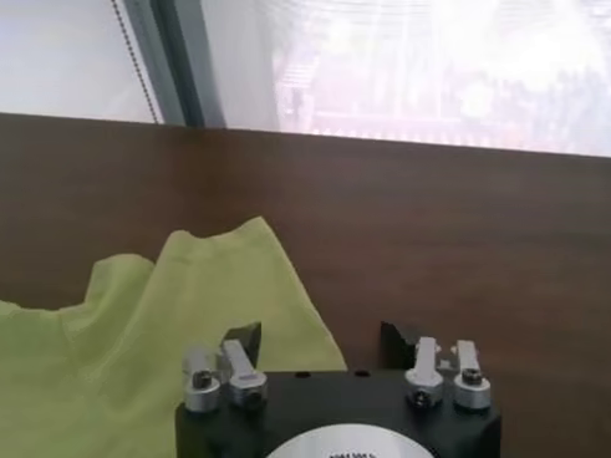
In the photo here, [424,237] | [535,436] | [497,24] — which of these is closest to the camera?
[535,436]

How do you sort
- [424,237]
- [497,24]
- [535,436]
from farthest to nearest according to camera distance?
1. [497,24]
2. [424,237]
3. [535,436]

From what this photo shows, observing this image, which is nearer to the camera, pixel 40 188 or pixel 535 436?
pixel 535 436

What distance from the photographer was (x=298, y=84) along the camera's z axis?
0.533m

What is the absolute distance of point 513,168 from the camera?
32.6cm

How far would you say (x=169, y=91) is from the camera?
549 mm

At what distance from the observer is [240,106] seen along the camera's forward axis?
0.566m

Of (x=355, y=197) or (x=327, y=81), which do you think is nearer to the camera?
(x=355, y=197)

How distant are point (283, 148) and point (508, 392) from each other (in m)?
0.255

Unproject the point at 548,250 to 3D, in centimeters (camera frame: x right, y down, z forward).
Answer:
(16.2, 1.5, 27.2)

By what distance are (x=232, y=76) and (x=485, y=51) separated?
311 mm

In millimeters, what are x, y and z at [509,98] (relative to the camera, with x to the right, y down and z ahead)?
(247, -157, 497)

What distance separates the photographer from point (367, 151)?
358mm

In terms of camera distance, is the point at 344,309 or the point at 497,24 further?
the point at 497,24

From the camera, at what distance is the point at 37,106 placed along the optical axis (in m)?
0.621

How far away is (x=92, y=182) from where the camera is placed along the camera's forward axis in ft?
1.171

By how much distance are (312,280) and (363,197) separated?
0.090 m

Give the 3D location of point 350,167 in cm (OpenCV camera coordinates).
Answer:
(3.7, -5.1, 34.5)

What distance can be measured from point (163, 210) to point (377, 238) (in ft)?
0.549

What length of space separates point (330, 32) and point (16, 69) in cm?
45.7

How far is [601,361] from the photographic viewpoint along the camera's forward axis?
8.51 inches

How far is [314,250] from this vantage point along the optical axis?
0.285 meters

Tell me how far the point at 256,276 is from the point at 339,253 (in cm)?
5.8
